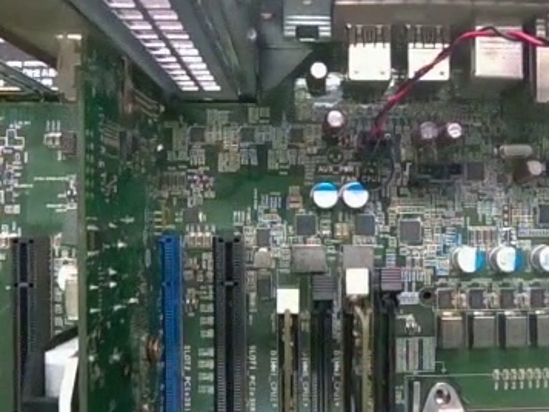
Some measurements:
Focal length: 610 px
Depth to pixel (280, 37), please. The estimated depth of pixel (280, 37) from the camera is 18.6 centimetres.
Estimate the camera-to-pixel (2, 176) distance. Looking through the camera, pixel (2, 176) is about 20.1 centimetres away.
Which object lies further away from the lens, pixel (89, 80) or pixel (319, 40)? Between pixel (319, 40) and pixel (89, 80), the one that lies farther from the camera is pixel (319, 40).
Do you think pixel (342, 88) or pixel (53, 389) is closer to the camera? Of pixel (53, 389) and pixel (342, 88), the one nearer the lens is pixel (53, 389).
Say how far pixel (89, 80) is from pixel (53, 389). Pixel (53, 389) lies at a distance from pixel (89, 80) of about 6.5 centimetres.
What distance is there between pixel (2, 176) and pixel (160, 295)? Pixel (2, 176) and pixel (160, 295) are 6.6 centimetres apart.
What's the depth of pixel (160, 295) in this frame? From the lens, pixel (160, 295) is about 18.2 centimetres away.
